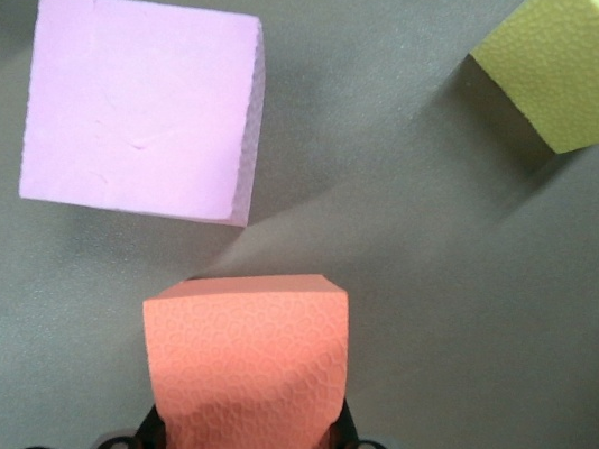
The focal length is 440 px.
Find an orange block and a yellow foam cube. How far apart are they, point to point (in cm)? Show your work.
Orange block: pixel (248, 350), depth ~ 12.8 cm
Yellow foam cube: pixel (560, 55), depth ~ 15.0 cm
Difference across the image ~ 14.5 cm
Depth difference = 15.0 - 12.8 = 2.2 cm
Straight-line distance = sqrt(difference across the image**2 + depth difference**2) = sqrt(14.5**2 + 2.2**2) = 14.7 cm
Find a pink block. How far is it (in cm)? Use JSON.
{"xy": [148, 91], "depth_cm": 12.4}
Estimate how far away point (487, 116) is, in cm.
18.7
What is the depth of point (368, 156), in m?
0.187
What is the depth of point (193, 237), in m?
0.187
